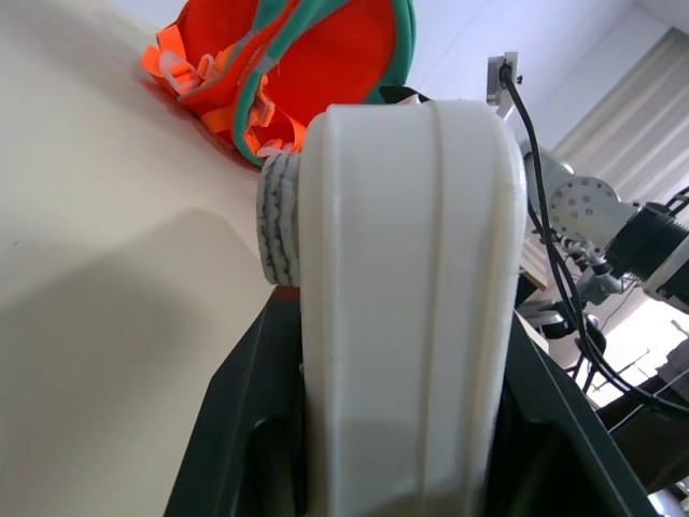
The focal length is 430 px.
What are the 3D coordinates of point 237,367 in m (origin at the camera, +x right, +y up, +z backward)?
(-0.016, -0.017, -0.065)

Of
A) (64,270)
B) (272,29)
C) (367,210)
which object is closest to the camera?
(367,210)

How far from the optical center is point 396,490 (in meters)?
0.06

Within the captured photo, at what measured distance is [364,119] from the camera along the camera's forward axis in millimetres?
63

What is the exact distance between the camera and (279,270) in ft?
0.22

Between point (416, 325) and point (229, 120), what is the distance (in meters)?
0.38

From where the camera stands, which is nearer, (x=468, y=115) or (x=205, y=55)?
(x=468, y=115)

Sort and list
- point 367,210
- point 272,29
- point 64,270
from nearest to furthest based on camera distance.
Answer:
1. point 367,210
2. point 64,270
3. point 272,29

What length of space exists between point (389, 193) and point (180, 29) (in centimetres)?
46.2

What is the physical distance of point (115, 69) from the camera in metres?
0.36

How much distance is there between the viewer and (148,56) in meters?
0.41

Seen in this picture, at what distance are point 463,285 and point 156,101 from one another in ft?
1.25

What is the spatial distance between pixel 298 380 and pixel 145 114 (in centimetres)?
34.4

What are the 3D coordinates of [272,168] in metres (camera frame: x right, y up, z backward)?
(-0.012, 0.015, -0.071)

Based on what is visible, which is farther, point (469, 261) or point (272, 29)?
point (272, 29)

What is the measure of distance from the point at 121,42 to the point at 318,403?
0.47m

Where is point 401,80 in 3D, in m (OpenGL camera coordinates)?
(0.055, 0.175, -0.413)

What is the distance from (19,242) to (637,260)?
430mm

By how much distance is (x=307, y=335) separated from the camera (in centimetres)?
6.1

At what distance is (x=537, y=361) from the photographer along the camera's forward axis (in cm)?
6.5

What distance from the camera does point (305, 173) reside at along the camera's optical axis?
0.202 ft

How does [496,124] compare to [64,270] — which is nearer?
[496,124]

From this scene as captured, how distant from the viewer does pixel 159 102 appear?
0.37 m
